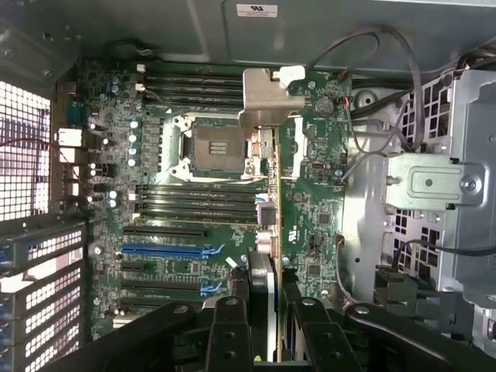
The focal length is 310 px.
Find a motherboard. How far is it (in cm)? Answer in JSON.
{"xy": [188, 194], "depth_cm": 33.6}
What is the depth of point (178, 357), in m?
0.098
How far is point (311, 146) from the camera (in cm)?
33.6
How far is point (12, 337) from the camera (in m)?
0.235
